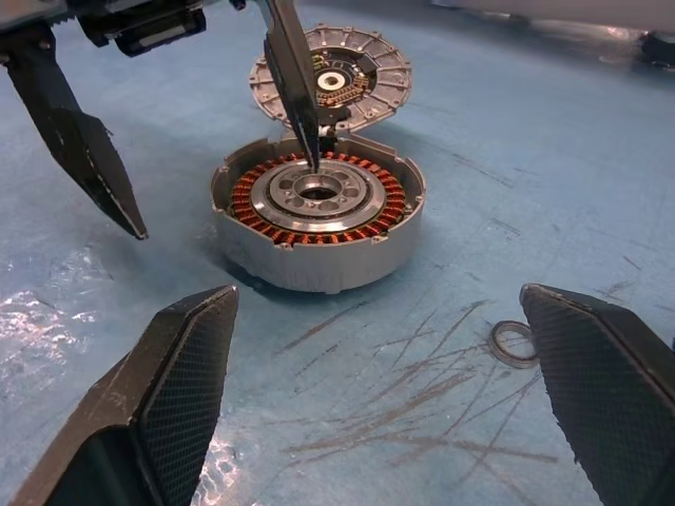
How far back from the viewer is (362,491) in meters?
0.122

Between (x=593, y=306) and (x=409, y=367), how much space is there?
8.5 cm

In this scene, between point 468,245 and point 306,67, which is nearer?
point 306,67

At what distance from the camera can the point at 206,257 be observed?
0.633 ft

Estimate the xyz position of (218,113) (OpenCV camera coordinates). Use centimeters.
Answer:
(-8.0, -9.8, 28.8)

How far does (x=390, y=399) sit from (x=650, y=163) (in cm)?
25.4

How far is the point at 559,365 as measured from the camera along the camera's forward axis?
0.280 ft

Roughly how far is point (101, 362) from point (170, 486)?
0.099 meters

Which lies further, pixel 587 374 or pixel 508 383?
pixel 508 383

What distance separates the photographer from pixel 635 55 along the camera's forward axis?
43.8 centimetres

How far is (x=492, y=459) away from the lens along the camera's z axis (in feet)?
0.429

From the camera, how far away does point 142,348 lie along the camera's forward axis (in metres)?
0.070

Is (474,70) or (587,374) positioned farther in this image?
(474,70)

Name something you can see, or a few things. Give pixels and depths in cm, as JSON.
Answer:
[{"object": "lid", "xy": [335, 76], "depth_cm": 24.9}]

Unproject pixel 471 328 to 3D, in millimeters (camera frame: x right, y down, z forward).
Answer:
(56, 30, 168)

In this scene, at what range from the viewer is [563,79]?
37.8 cm

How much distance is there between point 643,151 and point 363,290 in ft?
0.796

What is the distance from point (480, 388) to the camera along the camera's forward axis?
149 mm
